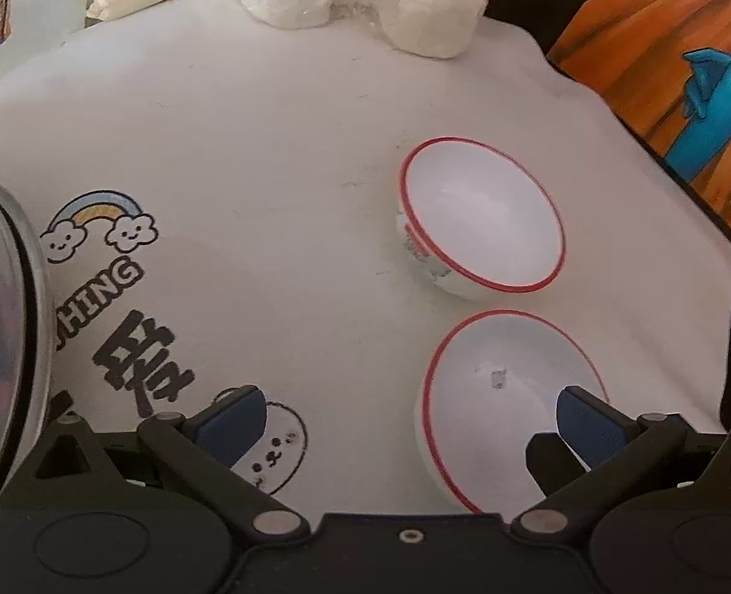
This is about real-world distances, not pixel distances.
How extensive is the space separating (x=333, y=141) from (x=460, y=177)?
0.07m

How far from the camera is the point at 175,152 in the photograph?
20.6 cm

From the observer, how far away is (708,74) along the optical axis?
45.5 centimetres

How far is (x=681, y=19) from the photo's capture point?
42.8cm

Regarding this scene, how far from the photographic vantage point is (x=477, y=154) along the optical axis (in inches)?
8.77

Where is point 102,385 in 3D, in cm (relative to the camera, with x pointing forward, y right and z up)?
(14.9, -10.0, -3.3)

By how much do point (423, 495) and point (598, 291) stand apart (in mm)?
168

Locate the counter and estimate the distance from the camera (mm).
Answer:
(284, 155), 227 mm

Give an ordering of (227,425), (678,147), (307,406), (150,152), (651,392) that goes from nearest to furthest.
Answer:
(227,425), (307,406), (150,152), (651,392), (678,147)

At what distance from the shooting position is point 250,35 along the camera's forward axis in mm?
266

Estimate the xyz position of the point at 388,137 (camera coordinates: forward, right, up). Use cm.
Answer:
(25.8, 1.3, 9.4)

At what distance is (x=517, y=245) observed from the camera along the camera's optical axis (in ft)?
0.72

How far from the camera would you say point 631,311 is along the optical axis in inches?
10.06

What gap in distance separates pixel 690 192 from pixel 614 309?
20.99 inches

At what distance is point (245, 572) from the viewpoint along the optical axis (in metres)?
0.05

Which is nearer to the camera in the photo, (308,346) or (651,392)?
(308,346)

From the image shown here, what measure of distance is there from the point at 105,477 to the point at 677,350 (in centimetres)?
31.7

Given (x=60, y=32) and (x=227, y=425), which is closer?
(x=227, y=425)
